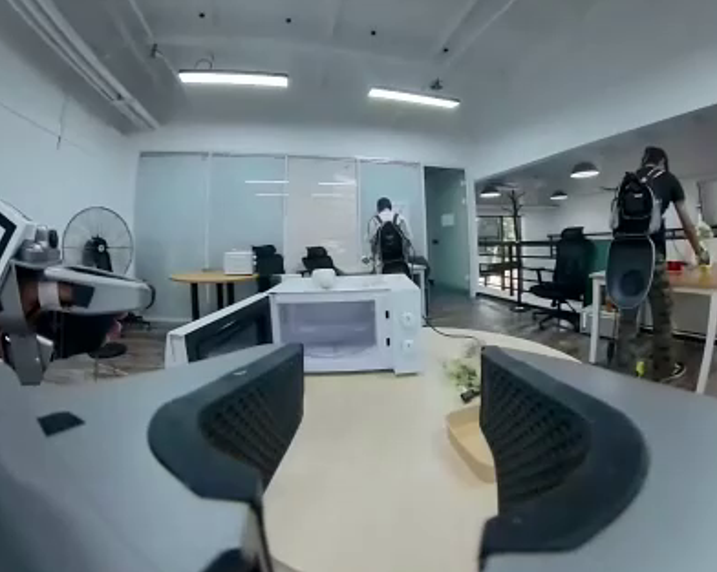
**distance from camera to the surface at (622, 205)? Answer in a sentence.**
The camera sees the surface at (622, 205) at a depth of 131 cm.

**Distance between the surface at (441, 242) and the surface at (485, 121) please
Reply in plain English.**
Straight-line distance, the surface at (441, 242) to the surface at (485, 121): 253 cm.

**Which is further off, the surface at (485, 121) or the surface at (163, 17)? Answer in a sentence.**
Comparing the surface at (163, 17) and the surface at (485, 121), the more distant object is the surface at (485, 121).

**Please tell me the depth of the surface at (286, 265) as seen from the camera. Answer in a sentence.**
In camera coordinates, the surface at (286, 265) has a depth of 412 cm.

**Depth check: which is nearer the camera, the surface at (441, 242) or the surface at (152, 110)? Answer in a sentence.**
Of the surface at (441, 242) and the surface at (152, 110), the camera is closer to the surface at (152, 110).

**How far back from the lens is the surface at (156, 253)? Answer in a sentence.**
The surface at (156, 253) appears at a camera distance of 363 cm.

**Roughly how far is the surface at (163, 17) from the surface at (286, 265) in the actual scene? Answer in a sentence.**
Taking depth into account, the surface at (163, 17) and the surface at (286, 265) are 378 cm apart.

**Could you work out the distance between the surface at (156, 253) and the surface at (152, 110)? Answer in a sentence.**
The surface at (156, 253) and the surface at (152, 110) sit about 218 cm from each other.

